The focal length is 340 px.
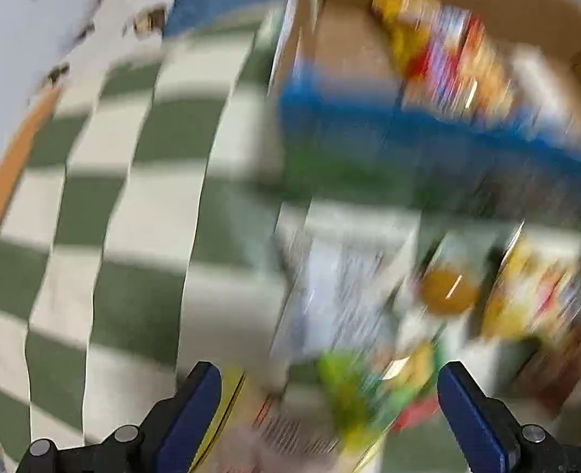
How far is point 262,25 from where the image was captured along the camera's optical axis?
0.29 metres

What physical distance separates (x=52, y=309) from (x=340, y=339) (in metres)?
0.24

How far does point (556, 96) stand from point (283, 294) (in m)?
0.31

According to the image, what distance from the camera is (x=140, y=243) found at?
237 mm

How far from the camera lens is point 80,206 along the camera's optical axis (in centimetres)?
25.5

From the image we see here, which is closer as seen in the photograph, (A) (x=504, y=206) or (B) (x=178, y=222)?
(A) (x=504, y=206)

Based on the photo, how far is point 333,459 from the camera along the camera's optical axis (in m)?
0.20

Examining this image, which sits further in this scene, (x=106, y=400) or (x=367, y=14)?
(x=367, y=14)

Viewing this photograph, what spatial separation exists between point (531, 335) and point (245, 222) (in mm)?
233

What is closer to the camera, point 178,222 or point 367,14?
point 178,222

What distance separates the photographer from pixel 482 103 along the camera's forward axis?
222mm

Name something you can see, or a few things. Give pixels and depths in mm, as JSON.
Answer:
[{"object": "green-and-cream checked cloth", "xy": [108, 210], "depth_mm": 249}]

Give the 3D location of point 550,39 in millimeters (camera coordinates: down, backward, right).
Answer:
(-243, -247, 288)

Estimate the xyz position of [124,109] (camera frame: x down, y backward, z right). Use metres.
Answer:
(-0.124, -0.276, -0.161)

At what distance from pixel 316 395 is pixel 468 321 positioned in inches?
4.72

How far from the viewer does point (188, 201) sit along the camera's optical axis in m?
0.24

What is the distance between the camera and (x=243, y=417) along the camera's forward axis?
0.20m

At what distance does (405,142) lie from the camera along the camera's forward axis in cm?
14.4
